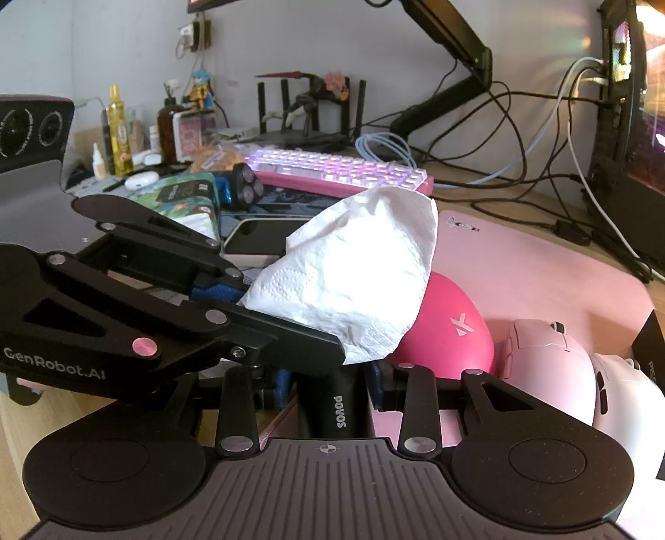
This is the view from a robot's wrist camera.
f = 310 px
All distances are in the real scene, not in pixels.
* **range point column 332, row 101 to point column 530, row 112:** 42.2 cm
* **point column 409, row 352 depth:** 14.4 cm
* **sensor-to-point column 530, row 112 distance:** 42.6 cm
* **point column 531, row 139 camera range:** 44.9 cm
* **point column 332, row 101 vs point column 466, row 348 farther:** point column 332, row 101
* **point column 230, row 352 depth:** 9.0 cm
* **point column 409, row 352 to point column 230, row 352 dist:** 8.8 cm
